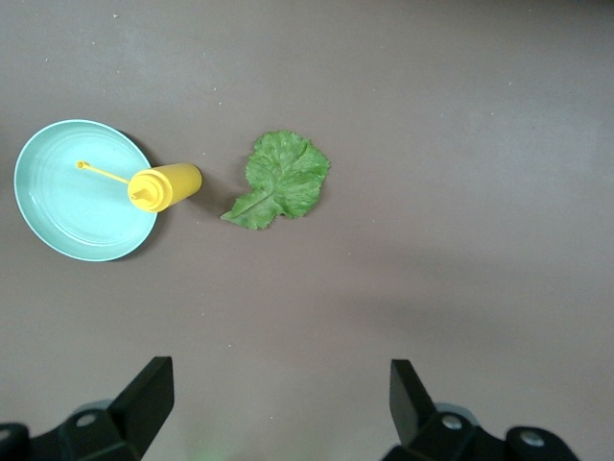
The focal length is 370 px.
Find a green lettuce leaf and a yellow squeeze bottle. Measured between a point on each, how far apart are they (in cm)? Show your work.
Green lettuce leaf: at (280, 181), depth: about 53.2 cm
Yellow squeeze bottle: at (165, 186), depth: about 40.2 cm
Difference in the image plane: about 11.7 cm
Depth difference = 53.2 - 40.2 = 13.0 cm
Distance = sqrt(difference in the image plane^2 + depth difference^2) = sqrt(11.7^2 + 13.0^2) = 17.5 cm
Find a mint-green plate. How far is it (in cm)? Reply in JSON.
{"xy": [67, 206], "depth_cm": 53.7}
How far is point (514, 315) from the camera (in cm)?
59.6
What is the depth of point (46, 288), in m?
0.573
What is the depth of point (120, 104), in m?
0.512
